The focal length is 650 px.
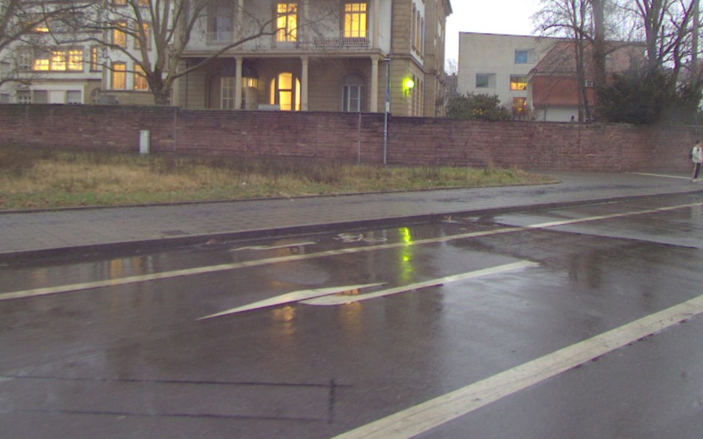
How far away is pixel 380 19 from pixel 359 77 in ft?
12.7

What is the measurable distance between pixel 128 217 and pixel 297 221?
109 inches

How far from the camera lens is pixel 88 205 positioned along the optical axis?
11273 millimetres

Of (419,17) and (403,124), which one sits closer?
(403,124)

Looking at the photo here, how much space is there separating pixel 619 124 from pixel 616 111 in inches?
37.7

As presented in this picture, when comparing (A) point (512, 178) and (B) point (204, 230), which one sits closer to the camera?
(B) point (204, 230)

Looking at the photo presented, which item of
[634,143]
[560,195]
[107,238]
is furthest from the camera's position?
[634,143]

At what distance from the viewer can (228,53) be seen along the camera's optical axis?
1608 inches

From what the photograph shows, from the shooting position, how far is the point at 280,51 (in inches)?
1580

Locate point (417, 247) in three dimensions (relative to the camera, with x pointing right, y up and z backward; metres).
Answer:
(0.93, -0.37, -9.61)

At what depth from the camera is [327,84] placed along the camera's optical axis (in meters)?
42.8

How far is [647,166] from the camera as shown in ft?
110

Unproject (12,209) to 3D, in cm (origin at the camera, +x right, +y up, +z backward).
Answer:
(-553, 14, -1039)

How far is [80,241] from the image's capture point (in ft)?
27.8

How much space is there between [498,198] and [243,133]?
17.3 metres

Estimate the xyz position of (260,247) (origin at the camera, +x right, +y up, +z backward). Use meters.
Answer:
(-1.28, -0.38, -9.18)

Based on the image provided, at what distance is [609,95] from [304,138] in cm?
1568

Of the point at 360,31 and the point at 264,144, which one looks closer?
the point at 264,144

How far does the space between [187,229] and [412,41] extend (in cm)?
3593

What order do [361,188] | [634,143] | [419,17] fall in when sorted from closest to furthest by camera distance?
[361,188], [634,143], [419,17]

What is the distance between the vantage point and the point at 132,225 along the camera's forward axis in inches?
389

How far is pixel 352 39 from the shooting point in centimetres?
4152

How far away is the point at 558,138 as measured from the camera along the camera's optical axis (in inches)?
1228
